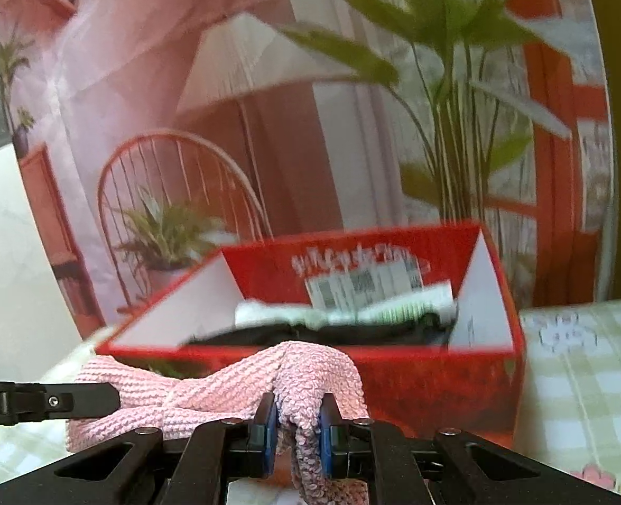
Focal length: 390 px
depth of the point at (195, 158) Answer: That's 0.590 m.
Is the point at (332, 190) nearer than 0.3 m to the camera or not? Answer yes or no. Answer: No
